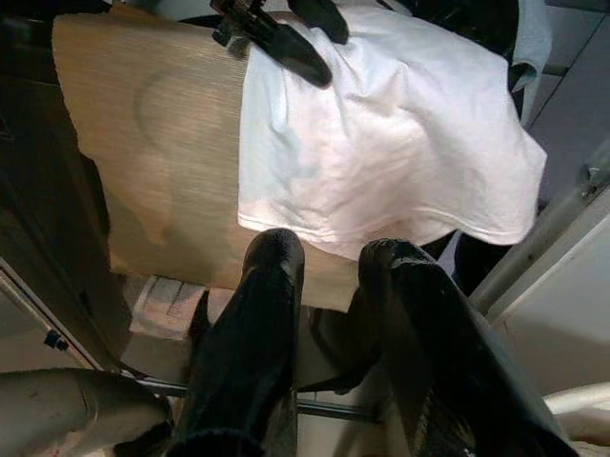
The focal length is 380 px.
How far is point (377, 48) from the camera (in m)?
0.280
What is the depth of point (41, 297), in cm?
52.1
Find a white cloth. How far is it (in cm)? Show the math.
Position in the image: (412, 149)
Opposite edges: (240, 129), (530, 137)
Size in pixels = √((530 - 240)² + (137 - 129)²) = 290 px
Real size ≈ 22.4 cm
Depth = focal length × real size / size in pixels = 380 × 22.4 / 290 = 29.4 cm
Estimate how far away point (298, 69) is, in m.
0.274
